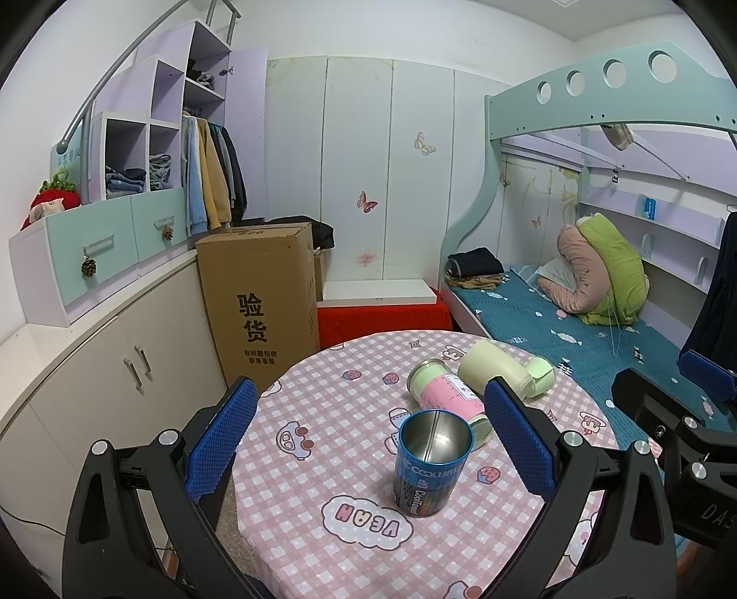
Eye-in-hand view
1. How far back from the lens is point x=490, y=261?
About 159.9 centimetres.
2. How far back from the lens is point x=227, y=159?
About 123.4 centimetres.
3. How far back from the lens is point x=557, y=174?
About 161.4 centimetres.
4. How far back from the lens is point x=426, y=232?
About 176.7 centimetres.
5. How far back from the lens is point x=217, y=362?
About 118.5 centimetres.
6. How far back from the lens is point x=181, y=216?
About 99.5 centimetres.
